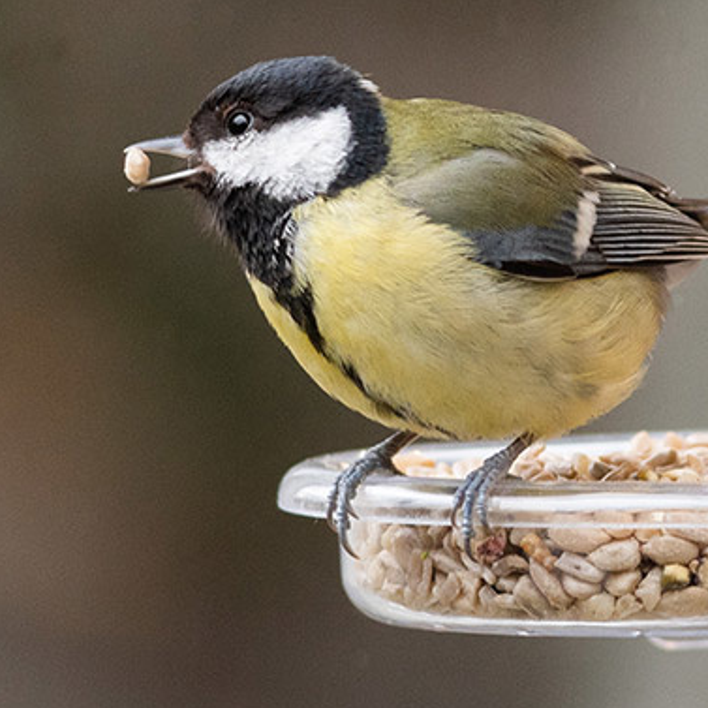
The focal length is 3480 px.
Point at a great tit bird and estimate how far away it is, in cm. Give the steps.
Location: (442, 254)
Endpoints: (126, 153), (656, 327)
Size in the image = sqrt((656 - 126)^2 + (327 - 153)^2) = 558 px
True size: about 9.1 cm
Distance = focal length * true size / size in the image = 3480 * 9.1 / 558 = 56.8 cm
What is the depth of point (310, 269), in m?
0.56
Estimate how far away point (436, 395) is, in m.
0.55
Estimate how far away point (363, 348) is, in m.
0.55
